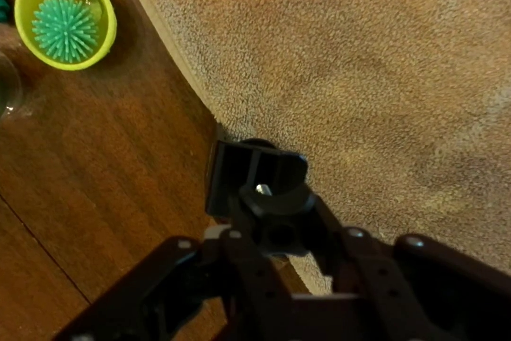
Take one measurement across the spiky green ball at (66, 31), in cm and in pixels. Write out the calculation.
Real span ≈ 3.7 cm
Edge pixels: (33, 31), (97, 31)
Span in pixels = 97 - 33 = 64 px
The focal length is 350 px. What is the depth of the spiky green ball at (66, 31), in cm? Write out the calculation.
Distance = focal length · real span / span in pixels = 350 · 3.7 / 64 = 20.2 cm
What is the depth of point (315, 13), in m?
0.229
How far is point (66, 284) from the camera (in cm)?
29.9
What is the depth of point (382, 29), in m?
0.232
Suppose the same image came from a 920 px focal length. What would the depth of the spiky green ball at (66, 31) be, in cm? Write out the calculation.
Distance = focal length · real span / span in pixels = 920 · 3.7 / 64 = 53.2 cm
